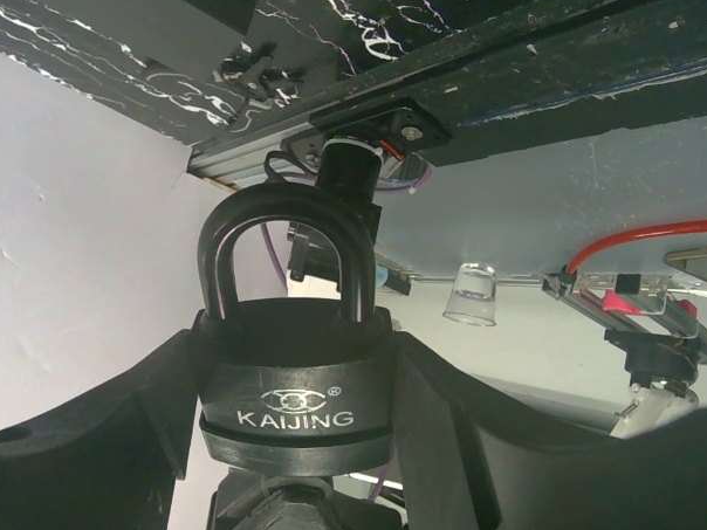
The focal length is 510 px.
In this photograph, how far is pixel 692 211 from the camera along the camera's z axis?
0.522 m

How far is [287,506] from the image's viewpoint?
180 millimetres

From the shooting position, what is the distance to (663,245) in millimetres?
617

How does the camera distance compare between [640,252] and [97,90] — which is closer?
[97,90]

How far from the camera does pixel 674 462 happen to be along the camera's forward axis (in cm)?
4.2

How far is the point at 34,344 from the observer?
0.594 meters

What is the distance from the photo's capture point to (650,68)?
0.349 meters

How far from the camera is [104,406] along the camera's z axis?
8.4 cm

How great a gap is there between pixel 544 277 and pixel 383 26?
0.584 meters

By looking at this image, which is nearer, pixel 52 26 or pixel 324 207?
pixel 324 207

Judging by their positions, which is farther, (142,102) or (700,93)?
(142,102)

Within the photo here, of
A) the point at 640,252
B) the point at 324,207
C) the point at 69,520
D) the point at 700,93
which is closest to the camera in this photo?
the point at 69,520

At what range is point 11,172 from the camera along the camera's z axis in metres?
0.576

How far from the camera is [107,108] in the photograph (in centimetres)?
65.0

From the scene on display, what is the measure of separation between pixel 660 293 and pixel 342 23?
64.3cm

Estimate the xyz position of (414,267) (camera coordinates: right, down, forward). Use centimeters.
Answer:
(11.8, 0.5, 102.5)

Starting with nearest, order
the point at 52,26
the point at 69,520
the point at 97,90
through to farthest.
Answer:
the point at 69,520
the point at 52,26
the point at 97,90

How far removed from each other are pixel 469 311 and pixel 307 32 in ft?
1.936

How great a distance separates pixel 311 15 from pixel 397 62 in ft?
0.244

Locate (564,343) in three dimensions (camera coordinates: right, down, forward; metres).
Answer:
(0.739, 0.278, 1.863)

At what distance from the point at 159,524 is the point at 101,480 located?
3.6cm

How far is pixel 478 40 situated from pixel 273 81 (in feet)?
0.608

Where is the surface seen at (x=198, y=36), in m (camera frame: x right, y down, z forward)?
(-0.116, -0.170, 0.370)
